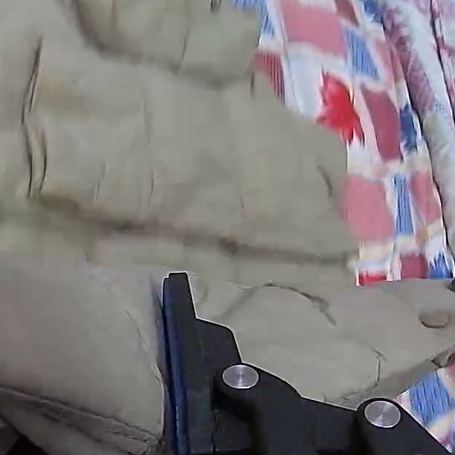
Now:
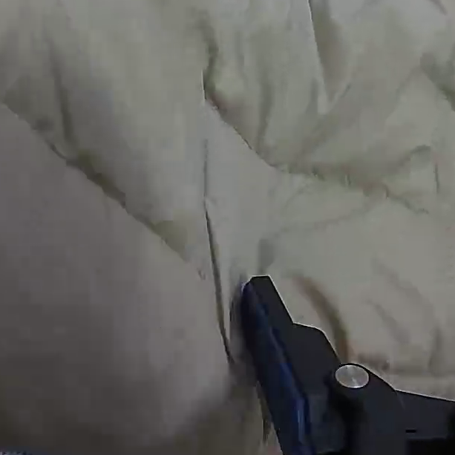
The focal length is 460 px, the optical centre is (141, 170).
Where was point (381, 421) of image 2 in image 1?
on the gripper
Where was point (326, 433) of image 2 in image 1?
on the gripper
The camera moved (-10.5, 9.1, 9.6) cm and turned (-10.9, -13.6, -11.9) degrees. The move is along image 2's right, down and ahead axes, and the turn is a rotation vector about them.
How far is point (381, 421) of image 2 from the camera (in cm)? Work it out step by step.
Same point in image 1: it moves with the camera, so can't triangulate
Depth ≈ 6.3 cm
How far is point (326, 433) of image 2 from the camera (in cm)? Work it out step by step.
Same point in image 1: it moves with the camera, so can't triangulate
Depth ≈ 6.6 cm
